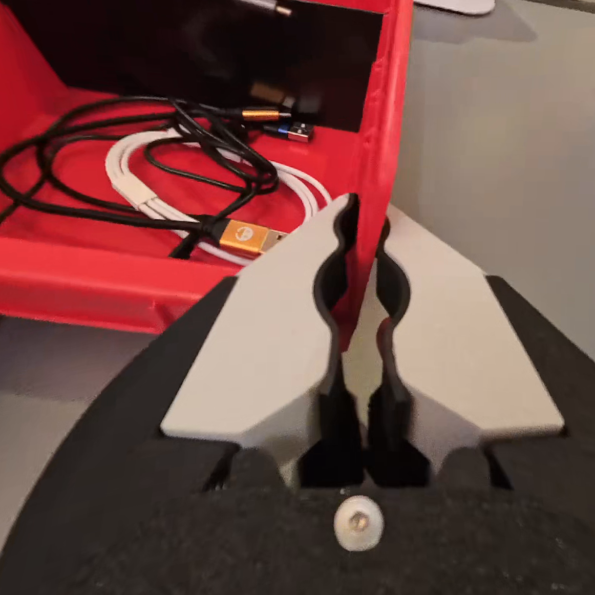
true distance the point at [250, 52] to the orange sleeve at [244, 237] ... 0.102 m
camera-to-orange sleeve at [244, 237] distance ... 0.193 m
the point at [383, 163] depth estimate ... 0.100 m
range the point at [44, 351] to the point at [54, 361] ... 0.007 m
shallower of the point at [479, 429] and the point at [44, 351] ... The point at [479, 429]
closer to viewer the point at [574, 15] vs the point at [255, 82] ... The point at [255, 82]
the point at [54, 361] z distance from camera ... 0.197 m
